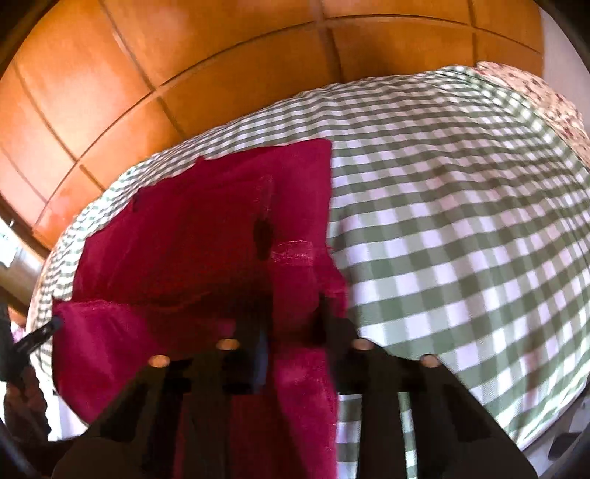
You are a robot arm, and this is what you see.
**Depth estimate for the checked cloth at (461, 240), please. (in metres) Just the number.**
0.129

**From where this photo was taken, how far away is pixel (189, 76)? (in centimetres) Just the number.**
34.3

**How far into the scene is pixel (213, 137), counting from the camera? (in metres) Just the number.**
0.342

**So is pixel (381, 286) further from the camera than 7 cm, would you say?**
yes

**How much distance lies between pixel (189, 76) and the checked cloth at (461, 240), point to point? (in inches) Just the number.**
21.1

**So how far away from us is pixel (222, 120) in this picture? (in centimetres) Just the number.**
44.7

